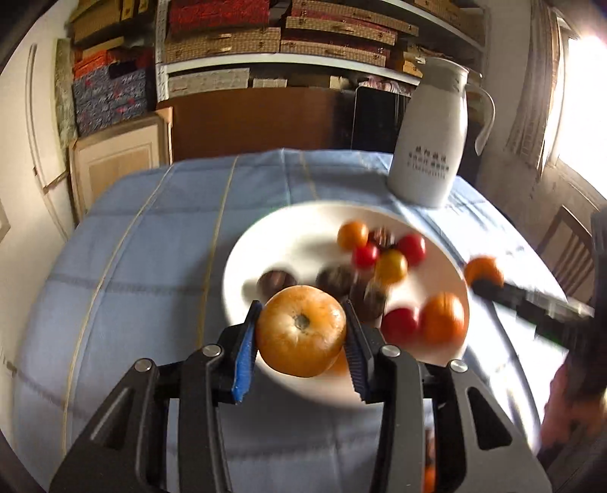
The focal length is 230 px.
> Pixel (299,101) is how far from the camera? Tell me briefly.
Approximately 94.5 centimetres.
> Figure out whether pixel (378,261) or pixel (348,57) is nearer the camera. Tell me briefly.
Pixel (378,261) is closer.
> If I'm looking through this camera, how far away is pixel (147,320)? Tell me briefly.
That's 19.8 centimetres.
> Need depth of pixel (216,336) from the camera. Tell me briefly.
19.8 centimetres, roughly.
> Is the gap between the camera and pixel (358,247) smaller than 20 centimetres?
Nope
